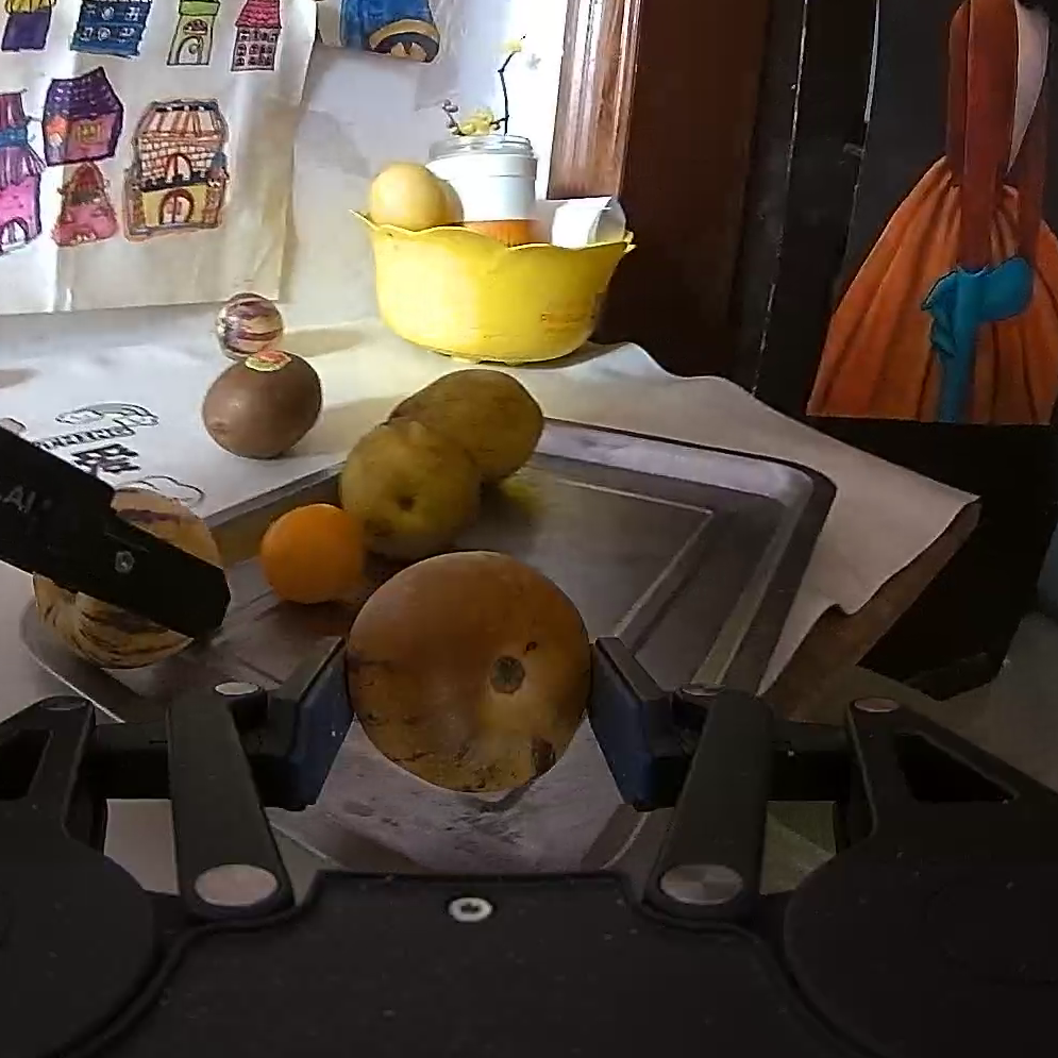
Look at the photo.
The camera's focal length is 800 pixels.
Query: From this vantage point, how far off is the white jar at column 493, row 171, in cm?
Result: It's 53.7 cm away.
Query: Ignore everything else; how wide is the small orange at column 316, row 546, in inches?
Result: I'd estimate 1.4 in.
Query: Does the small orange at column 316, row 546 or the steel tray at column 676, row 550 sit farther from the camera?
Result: That's the steel tray.
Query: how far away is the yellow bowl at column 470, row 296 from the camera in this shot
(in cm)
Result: About 53.2 cm.
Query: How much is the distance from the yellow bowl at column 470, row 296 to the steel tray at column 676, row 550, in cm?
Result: I'd say 28.0 cm.
